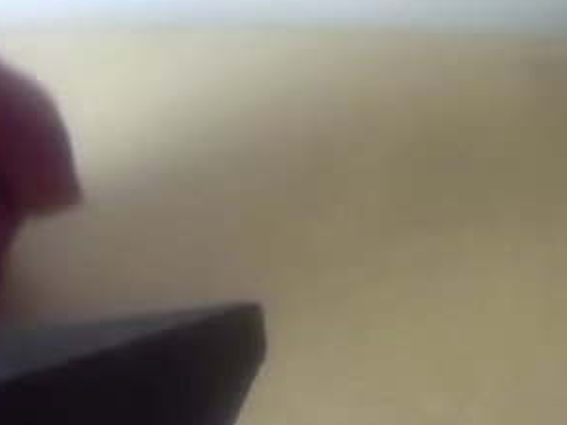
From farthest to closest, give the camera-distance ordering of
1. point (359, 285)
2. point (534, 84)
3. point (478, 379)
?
point (534, 84) → point (359, 285) → point (478, 379)

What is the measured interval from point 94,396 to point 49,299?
302mm

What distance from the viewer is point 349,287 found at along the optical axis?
318 millimetres

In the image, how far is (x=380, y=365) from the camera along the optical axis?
0.933ft

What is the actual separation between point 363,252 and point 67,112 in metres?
0.270

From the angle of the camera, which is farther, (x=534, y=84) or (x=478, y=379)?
(x=534, y=84)

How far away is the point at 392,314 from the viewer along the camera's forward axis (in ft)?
0.987

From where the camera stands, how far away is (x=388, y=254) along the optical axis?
0.326 meters

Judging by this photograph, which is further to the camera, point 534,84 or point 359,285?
point 534,84

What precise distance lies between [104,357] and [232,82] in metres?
0.404

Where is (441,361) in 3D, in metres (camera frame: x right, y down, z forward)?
(0.066, 0.065, 0.278)

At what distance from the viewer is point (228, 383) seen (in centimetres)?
10.4

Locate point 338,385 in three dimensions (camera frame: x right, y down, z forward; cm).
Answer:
(2.1, 7.4, 28.2)

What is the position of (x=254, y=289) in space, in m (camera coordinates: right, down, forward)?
(-0.015, 0.038, 0.329)

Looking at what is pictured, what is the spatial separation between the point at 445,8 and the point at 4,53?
411mm

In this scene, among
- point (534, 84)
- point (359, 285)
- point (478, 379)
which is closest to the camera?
point (478, 379)

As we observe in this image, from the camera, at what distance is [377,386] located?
0.909ft

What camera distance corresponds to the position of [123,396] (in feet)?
0.251

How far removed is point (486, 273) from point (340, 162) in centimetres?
11.5

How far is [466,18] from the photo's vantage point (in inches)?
22.12

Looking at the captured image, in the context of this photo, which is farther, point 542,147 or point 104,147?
point 104,147

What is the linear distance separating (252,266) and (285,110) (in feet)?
0.422

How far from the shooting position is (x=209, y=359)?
0.318 feet
